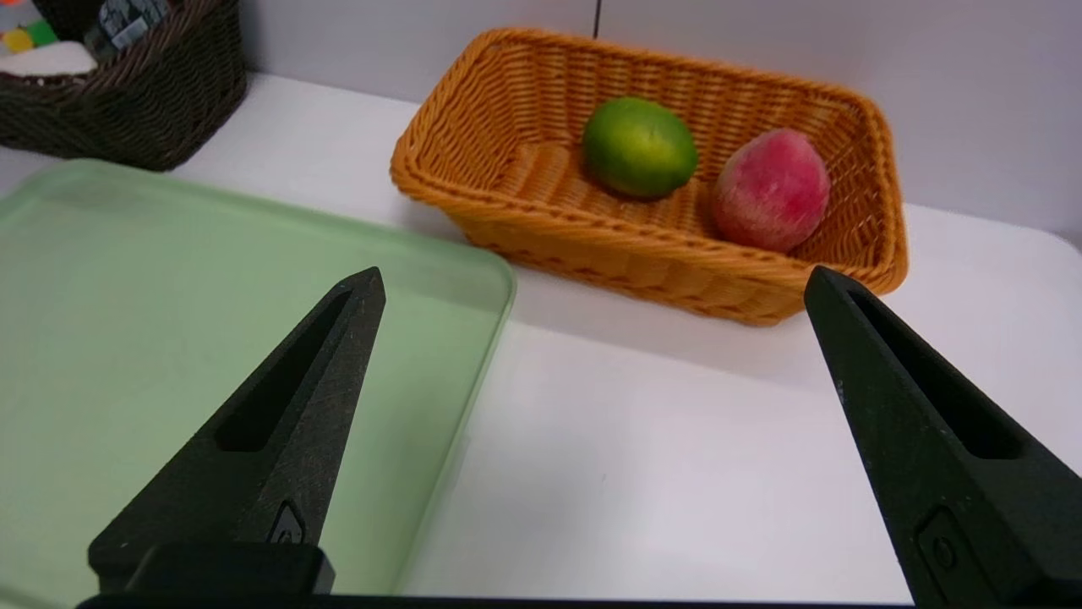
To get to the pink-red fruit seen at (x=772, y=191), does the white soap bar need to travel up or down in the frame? Down.
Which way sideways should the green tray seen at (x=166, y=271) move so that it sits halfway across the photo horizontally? Right.
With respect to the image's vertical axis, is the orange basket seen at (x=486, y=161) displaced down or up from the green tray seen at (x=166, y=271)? Up.
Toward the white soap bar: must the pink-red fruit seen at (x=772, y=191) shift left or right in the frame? Left.
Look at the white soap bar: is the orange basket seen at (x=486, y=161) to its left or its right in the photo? Right.
